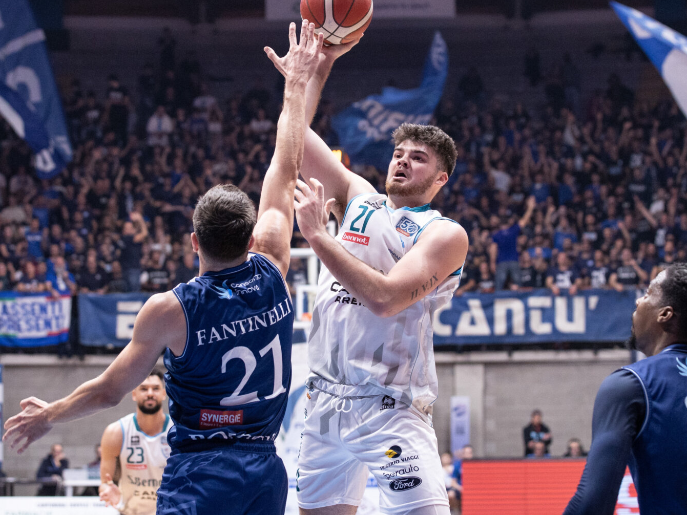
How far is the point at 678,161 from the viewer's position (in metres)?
18.6

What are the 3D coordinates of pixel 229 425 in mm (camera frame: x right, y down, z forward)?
(-460, 678, 3397)

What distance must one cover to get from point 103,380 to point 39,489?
39.0 ft

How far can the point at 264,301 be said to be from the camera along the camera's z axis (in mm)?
3485

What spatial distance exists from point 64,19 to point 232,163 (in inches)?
273

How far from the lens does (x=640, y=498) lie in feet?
8.93

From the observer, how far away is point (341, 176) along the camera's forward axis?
15.2ft

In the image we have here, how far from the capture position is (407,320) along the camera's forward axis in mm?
4127

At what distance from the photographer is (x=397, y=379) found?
407 cm

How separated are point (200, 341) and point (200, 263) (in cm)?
36

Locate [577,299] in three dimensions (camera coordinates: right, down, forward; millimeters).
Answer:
(4128, 738, 14824)

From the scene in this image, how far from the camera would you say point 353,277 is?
12.0ft

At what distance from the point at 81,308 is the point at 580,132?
11.8 meters

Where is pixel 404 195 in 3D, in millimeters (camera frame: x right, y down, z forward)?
(320, -324, 4371)

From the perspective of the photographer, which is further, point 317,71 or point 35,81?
point 35,81

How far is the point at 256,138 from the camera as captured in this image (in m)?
19.9

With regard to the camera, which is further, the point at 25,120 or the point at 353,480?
the point at 25,120

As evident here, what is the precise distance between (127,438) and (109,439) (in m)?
0.15

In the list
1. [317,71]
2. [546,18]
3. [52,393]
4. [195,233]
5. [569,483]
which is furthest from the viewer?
[546,18]

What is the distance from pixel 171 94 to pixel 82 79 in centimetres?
307

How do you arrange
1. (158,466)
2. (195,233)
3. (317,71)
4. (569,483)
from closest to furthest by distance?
(195,233) → (317,71) → (158,466) → (569,483)

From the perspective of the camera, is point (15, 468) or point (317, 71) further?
point (15, 468)

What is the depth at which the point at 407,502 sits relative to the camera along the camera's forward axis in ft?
12.6
